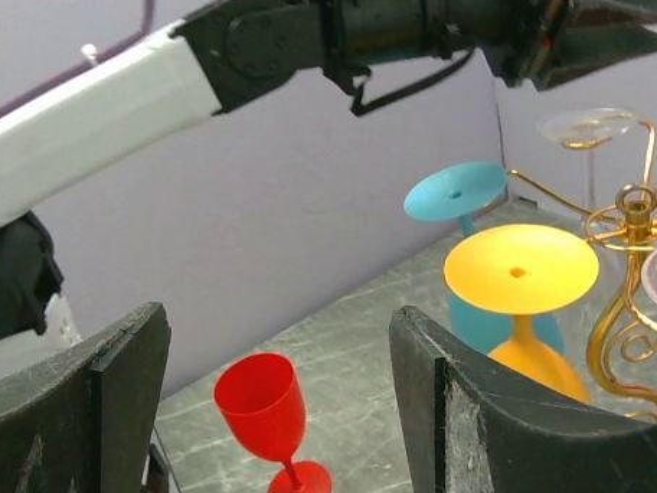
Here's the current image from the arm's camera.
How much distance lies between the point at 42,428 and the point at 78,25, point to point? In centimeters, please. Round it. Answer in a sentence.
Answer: In the real scene, the point at 42,428 and the point at 78,25 are separated by 67 cm, point to point.
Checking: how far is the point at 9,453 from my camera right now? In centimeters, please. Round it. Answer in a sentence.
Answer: Along the camera's viewing axis, the point at 9,453 is 7 cm out.
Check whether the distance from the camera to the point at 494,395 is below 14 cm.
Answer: yes
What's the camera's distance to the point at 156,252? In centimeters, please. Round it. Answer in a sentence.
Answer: In this image, the depth of the point at 156,252 is roughly 76 cm.
